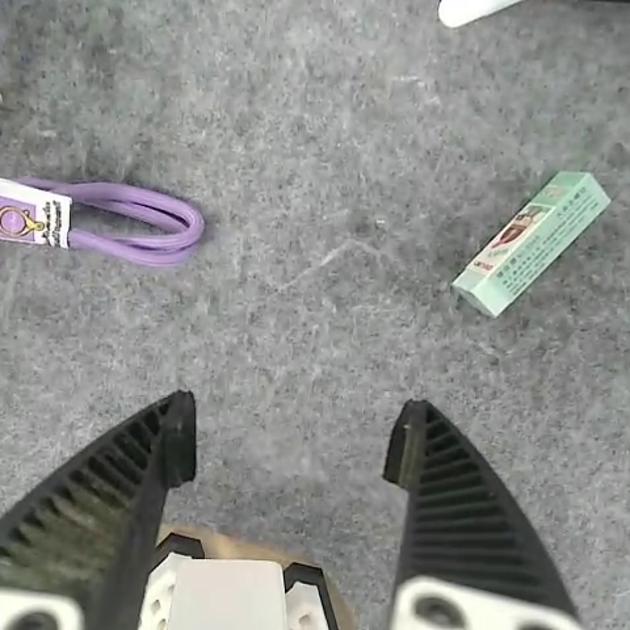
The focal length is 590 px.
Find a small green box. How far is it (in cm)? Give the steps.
Pixel: (533, 242)
Edge pixels: (510, 219), (553, 261)
Size in pixels = √((553 - 510)² + (261 - 219)²) = 60 px
Real size ≈ 2.2 cm
Distance from the camera = focal length × real size / size in pixels = 590 × 2.2 / 60 = 21.6 cm
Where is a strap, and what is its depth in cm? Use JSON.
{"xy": [108, 217], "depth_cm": 23.4}
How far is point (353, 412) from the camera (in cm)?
24.3
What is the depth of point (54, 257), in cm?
23.5
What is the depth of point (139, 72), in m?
0.225
